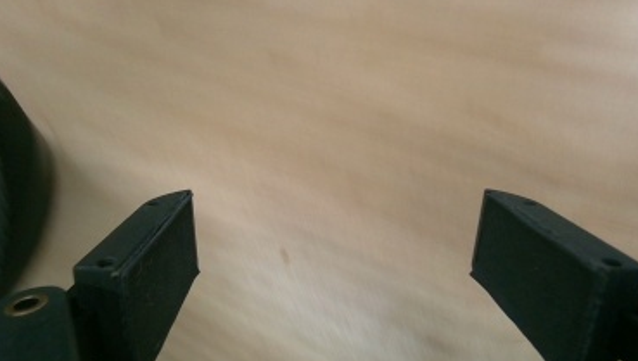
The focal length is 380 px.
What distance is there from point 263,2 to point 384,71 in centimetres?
11.4

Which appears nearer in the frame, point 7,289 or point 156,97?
point 7,289

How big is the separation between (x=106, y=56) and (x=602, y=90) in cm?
30.0

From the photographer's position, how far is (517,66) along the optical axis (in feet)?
0.70

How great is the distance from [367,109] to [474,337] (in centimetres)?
12.0

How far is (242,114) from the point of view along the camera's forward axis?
210 mm

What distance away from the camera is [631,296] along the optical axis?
0.216ft

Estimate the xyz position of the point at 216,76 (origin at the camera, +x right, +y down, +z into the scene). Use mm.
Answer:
(-63, -63, 228)

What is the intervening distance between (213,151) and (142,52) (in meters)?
0.11

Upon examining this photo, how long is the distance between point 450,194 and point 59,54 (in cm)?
27.7

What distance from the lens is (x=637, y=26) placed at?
0.22m

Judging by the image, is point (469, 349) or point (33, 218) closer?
point (469, 349)

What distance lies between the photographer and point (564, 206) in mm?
164

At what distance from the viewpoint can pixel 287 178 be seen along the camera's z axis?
0.599 ft

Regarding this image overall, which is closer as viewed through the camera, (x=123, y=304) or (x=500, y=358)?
(x=123, y=304)

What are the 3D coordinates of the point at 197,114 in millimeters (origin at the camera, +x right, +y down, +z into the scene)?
(-69, -38, 213)

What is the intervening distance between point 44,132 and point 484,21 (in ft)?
0.91

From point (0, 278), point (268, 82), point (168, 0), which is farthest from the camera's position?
point (168, 0)

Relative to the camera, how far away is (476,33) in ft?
0.76

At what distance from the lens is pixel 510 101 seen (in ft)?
0.65

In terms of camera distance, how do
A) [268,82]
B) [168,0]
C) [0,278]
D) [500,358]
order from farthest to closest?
1. [168,0]
2. [268,82]
3. [0,278]
4. [500,358]

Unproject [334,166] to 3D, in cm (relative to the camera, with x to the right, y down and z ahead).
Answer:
(0.7, -0.7, 18.4)

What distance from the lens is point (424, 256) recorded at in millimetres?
157
